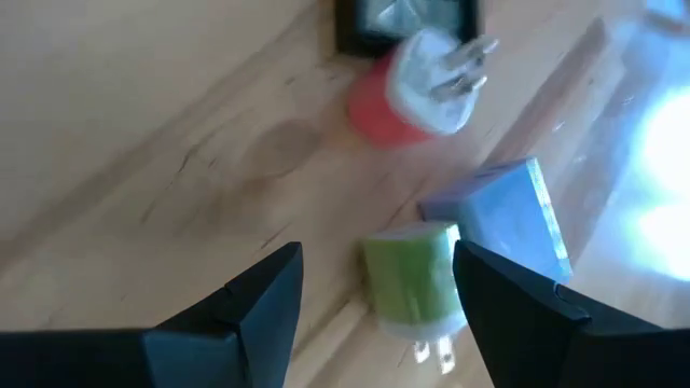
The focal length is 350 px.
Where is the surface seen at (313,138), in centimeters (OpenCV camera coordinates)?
(-1.4, -2.1, 12.8)

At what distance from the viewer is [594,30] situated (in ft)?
0.75

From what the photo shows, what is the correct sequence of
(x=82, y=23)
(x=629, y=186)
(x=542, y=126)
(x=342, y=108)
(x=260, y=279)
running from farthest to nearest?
(x=629, y=186), (x=542, y=126), (x=342, y=108), (x=82, y=23), (x=260, y=279)

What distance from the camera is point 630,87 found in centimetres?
24.7

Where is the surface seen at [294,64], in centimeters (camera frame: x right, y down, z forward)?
(-2.1, -4.7, 12.7)

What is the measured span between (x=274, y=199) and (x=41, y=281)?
0.07 m

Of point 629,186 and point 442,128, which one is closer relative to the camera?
point 442,128

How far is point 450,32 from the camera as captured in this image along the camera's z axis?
147mm

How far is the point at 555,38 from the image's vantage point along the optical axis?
20.7 cm

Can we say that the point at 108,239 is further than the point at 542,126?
No

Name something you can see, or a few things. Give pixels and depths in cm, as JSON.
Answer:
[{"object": "green plug", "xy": [415, 281], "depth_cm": 11.2}, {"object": "pink-and-white plug", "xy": [415, 87], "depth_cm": 10.8}]

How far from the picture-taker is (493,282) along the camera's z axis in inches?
3.22

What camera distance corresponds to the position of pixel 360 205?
13.6 cm

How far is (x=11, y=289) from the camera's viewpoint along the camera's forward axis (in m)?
0.09

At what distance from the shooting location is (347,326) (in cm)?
13.0

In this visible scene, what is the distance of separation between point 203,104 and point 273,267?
61mm

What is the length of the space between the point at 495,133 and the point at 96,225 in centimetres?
16.9

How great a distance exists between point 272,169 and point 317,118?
0.086 feet
